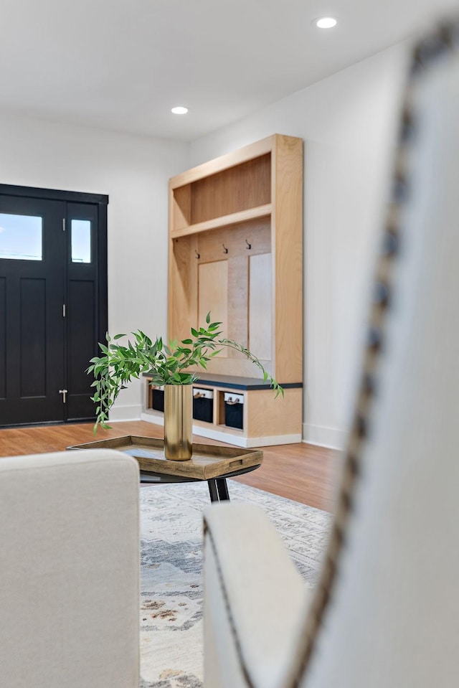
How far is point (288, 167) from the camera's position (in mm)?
4957

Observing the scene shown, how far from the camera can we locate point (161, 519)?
282 cm

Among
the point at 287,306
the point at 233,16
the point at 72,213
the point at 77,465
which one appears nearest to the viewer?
the point at 77,465

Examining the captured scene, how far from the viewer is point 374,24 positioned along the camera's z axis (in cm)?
404

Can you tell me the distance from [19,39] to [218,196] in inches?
91.0

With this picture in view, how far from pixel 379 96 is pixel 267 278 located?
1661 mm

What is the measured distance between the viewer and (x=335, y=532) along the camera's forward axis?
1.01 feet

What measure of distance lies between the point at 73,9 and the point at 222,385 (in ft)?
8.86

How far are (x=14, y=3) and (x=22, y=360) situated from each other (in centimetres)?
299

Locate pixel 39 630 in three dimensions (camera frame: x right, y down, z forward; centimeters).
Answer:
(-28, 42, 96)

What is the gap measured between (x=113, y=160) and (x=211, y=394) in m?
2.63

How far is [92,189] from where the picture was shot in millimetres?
6145

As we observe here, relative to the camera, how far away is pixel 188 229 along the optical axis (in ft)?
20.2

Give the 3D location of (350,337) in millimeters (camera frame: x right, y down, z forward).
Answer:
(54, -3, 289)

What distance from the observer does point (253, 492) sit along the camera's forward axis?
3.32 metres

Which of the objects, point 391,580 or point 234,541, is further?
point 234,541

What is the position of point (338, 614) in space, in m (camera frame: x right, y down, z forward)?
(0.05, 0.13, 0.31)

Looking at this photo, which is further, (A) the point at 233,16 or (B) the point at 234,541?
(A) the point at 233,16

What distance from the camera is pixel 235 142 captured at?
19.5ft

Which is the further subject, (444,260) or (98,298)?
(98,298)

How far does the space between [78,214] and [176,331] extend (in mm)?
1461

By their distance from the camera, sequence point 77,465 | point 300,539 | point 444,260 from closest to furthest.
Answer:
1. point 444,260
2. point 77,465
3. point 300,539

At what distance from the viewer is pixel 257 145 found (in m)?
5.11
